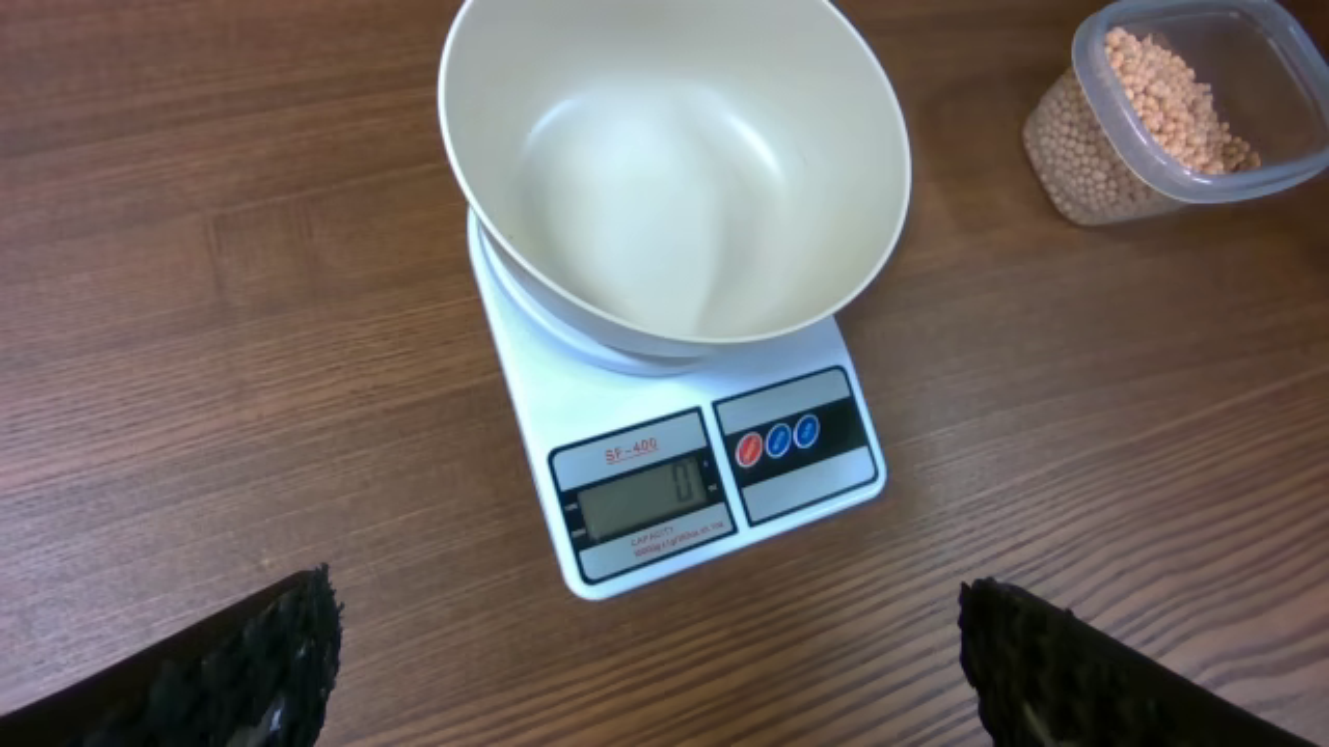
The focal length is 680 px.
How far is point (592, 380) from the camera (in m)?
0.277
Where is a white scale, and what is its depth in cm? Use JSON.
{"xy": [717, 453], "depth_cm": 28.5}
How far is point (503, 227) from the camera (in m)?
0.248
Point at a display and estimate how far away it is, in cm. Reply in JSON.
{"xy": [626, 505], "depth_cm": 27.1}
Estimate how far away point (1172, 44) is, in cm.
39.3
